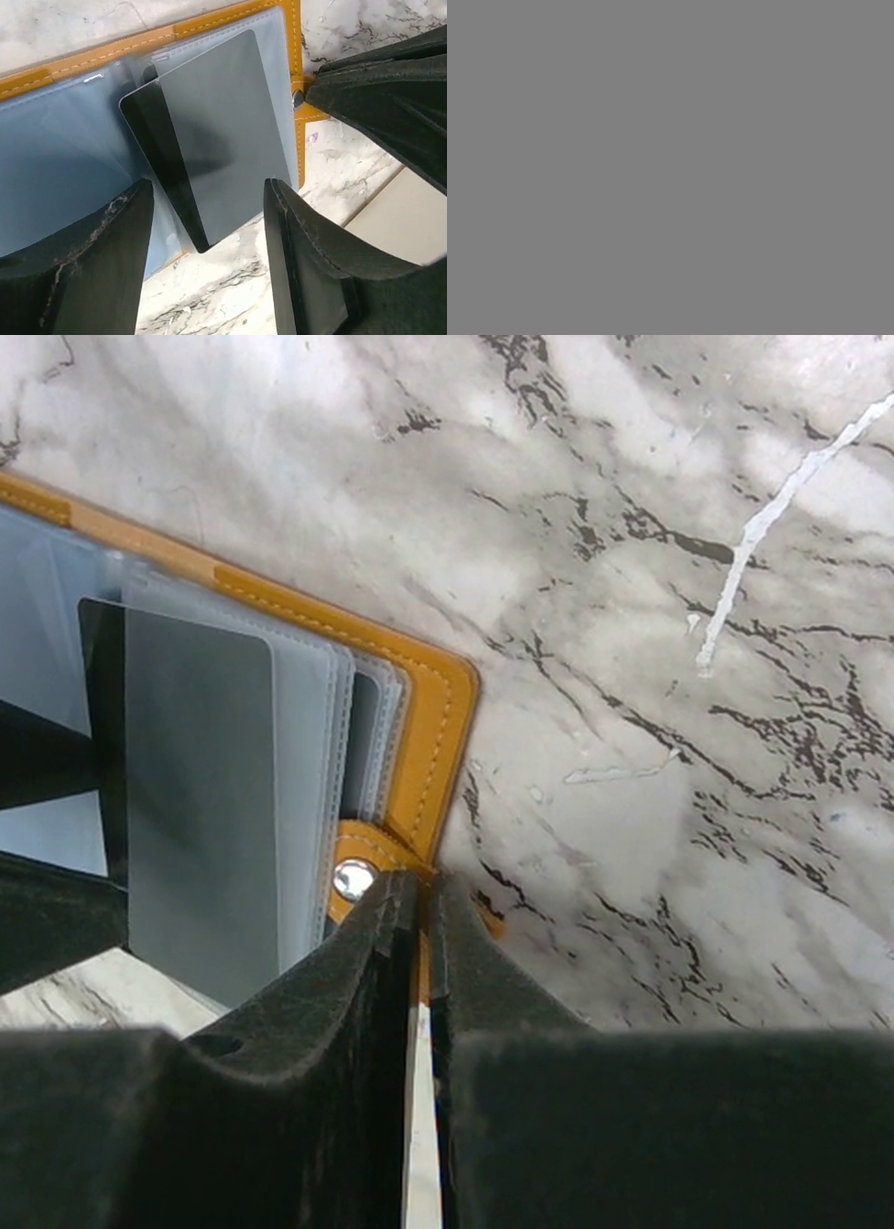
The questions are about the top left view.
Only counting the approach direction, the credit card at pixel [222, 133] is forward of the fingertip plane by 20 millimeters.
